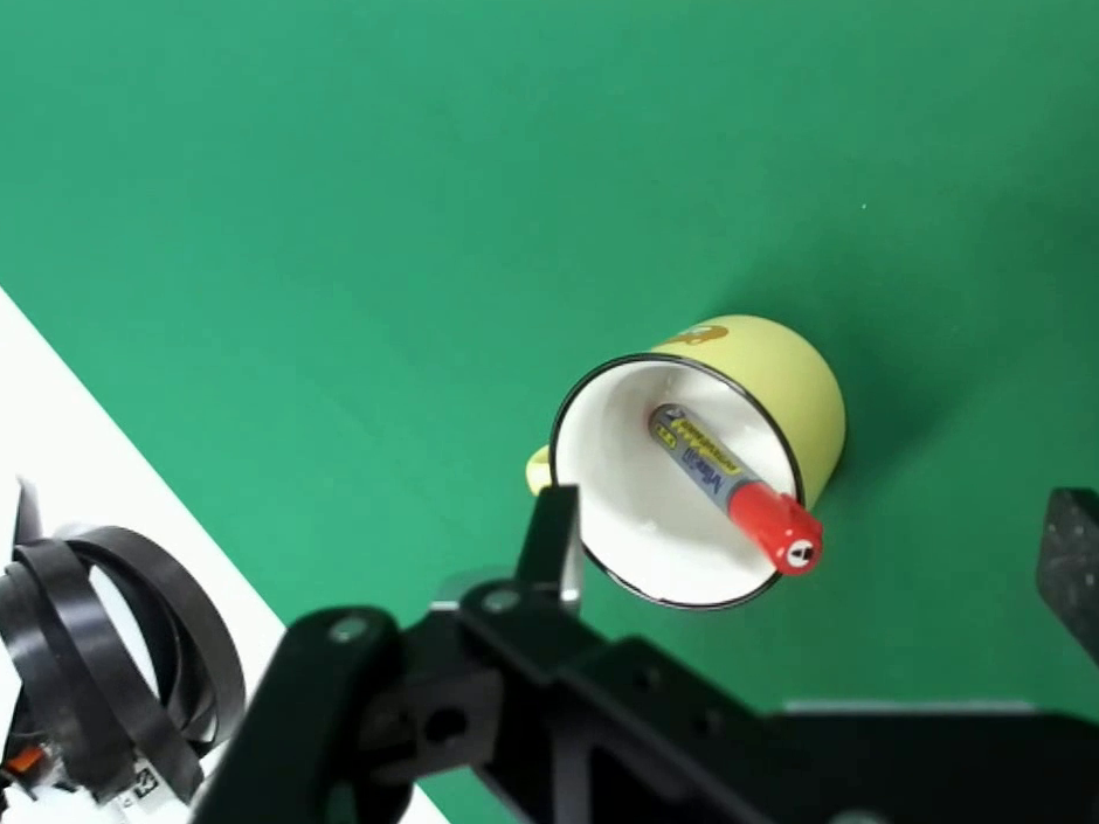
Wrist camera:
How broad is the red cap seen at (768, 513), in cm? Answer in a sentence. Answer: The real width of the red cap seen at (768, 513) is roughly 1.8 cm.
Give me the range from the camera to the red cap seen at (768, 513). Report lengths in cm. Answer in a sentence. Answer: The range from the camera to the red cap seen at (768, 513) is 27.1 cm.
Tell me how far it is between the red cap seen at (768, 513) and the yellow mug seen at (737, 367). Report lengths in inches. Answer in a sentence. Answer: The red cap seen at (768, 513) and the yellow mug seen at (737, 367) are 2.0 in apart.
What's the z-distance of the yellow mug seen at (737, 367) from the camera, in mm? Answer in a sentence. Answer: From the lens, the yellow mug seen at (737, 367) is about 288 mm away.
